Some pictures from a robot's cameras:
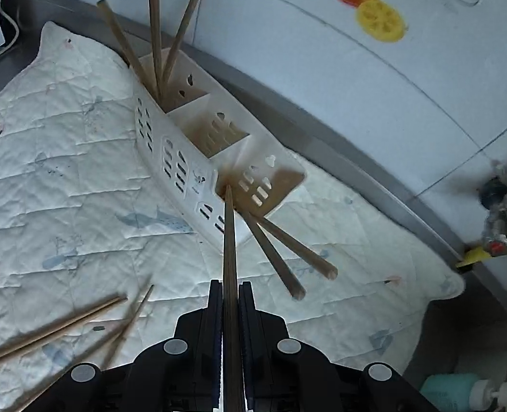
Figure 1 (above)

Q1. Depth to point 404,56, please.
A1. 21.6cm.

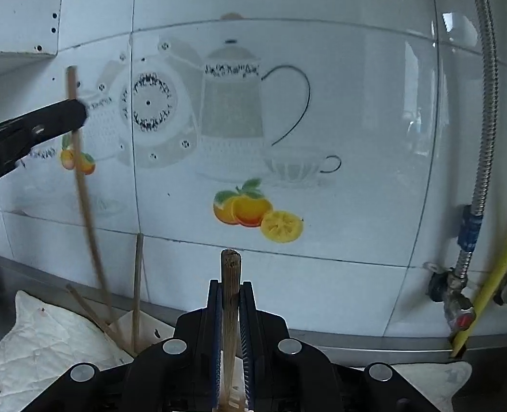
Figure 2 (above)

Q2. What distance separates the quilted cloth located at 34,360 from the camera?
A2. 34.9cm.

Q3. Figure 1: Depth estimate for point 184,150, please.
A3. 24.5cm.

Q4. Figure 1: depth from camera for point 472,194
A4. 27.2cm.

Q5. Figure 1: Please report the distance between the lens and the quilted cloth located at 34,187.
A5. 30.4cm.

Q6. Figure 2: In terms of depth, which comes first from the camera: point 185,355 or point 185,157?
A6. Point 185,355.

